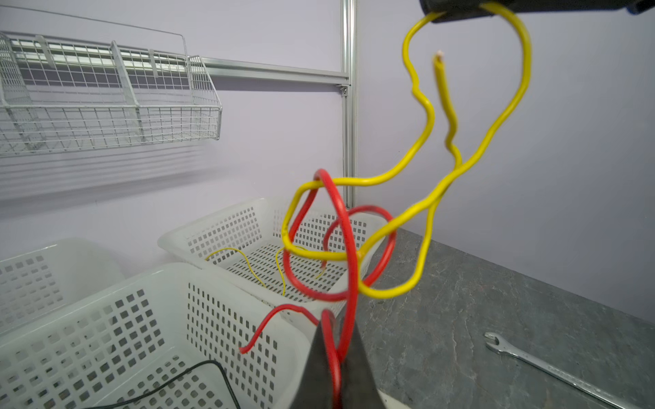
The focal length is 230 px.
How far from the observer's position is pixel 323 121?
71.6 cm

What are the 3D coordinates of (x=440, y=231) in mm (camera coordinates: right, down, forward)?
(294, 76, 624)

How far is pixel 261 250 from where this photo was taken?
1.793 ft

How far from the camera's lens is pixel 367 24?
64.9 centimetres

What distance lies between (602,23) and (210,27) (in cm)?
68.0

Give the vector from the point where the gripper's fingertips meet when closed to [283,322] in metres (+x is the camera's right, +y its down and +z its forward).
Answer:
(-0.046, 0.060, 0.130)

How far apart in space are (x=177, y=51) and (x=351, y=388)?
57.4 cm

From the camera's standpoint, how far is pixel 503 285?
421 mm

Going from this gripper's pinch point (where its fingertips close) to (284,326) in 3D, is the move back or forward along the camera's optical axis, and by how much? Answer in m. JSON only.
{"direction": "forward", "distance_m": 0.127}

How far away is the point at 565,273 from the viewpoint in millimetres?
454

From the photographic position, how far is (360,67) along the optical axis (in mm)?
698

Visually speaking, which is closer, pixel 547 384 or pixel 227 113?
pixel 547 384

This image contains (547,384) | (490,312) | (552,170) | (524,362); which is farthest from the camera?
(552,170)

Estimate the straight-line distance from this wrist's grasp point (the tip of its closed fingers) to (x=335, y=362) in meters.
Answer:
0.026

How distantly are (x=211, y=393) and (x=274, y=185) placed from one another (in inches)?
18.25

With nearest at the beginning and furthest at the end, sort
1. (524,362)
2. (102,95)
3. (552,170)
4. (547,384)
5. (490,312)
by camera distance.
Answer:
(547,384), (524,362), (490,312), (102,95), (552,170)

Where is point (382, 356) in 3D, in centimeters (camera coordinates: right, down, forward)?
(6.7, 19.2, 30.6)

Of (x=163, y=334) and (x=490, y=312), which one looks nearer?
(x=163, y=334)

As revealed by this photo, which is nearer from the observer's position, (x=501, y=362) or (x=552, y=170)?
(x=501, y=362)

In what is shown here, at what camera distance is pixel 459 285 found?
1.392ft

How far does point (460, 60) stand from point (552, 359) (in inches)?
20.60

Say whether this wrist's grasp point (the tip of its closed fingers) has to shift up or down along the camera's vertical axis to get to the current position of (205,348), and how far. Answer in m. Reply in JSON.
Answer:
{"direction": "down", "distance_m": 0.121}

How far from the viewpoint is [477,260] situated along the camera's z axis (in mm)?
495

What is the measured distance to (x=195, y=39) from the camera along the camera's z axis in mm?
454

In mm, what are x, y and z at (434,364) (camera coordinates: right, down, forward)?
(130, 195, 292)

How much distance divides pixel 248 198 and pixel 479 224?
1.903ft

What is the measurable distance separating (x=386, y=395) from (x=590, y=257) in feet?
1.513
